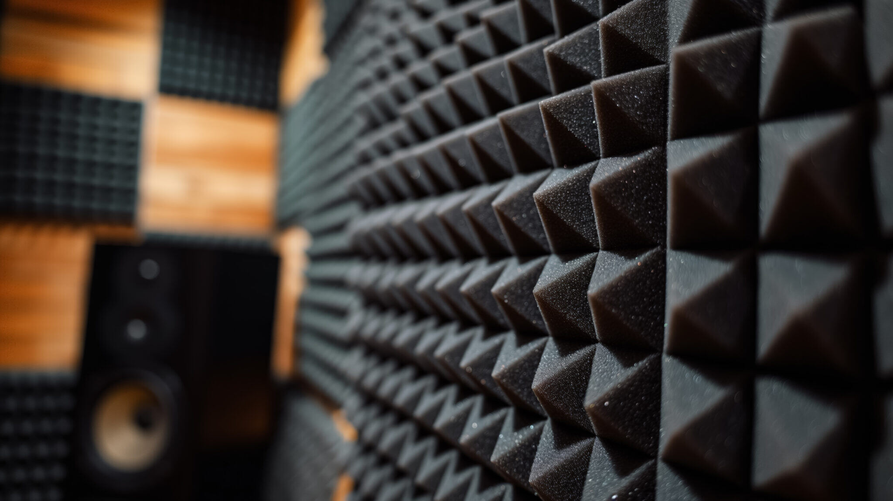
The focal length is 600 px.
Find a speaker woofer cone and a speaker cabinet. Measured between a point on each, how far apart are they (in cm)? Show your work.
Speaker woofer cone: pixel (132, 428), depth ≈ 84.4 cm
Speaker cabinet: pixel (176, 373), depth ≈ 84.9 cm
Difference across the image ≈ 9.6 cm
Depth difference = 84.9 − 84.4 = 0.5 cm
Distance = √(difference across the image² + depth difference²) = √(9.6² + 0.5²) = 9.6 cm
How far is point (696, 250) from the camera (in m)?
0.335
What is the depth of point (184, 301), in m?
0.873
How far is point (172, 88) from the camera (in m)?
1.154
